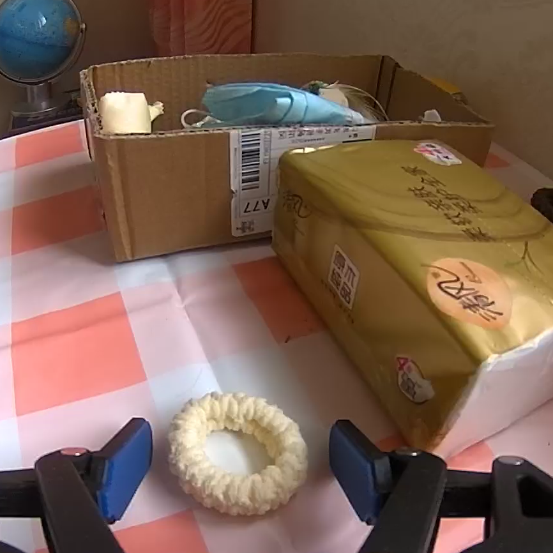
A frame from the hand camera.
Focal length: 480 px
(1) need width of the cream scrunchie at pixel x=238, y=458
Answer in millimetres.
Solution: Maybe 43 millimetres.
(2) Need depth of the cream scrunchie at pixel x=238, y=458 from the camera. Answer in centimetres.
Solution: Depth: 15.3 centimetres.
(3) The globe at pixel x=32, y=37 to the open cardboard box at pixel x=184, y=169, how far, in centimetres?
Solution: Around 83.7 centimetres, point to point.
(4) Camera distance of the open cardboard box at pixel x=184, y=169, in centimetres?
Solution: Approximately 20.2 centimetres.
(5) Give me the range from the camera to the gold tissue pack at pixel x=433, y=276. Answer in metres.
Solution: 0.138 metres.
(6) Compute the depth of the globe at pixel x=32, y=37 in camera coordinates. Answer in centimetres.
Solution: 75.9 centimetres from the camera.
